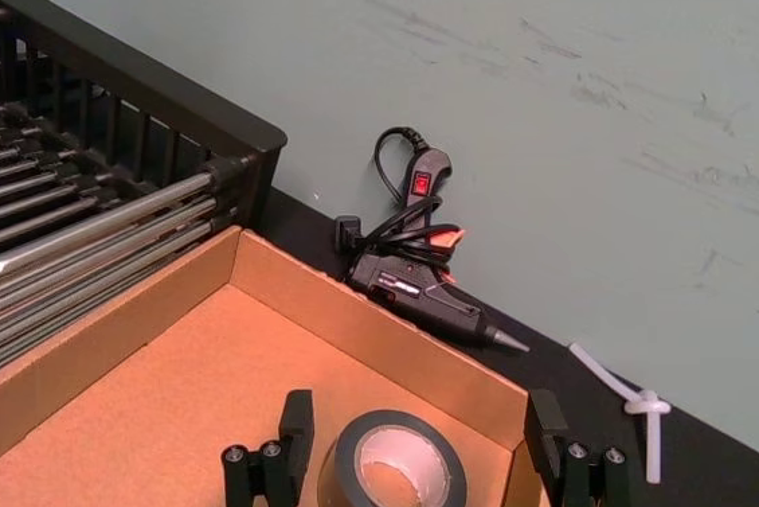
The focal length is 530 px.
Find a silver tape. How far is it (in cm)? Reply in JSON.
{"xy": [396, 461], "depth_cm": 24.4}
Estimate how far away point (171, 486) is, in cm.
20.8
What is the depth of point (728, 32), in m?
0.271
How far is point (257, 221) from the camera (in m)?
0.308
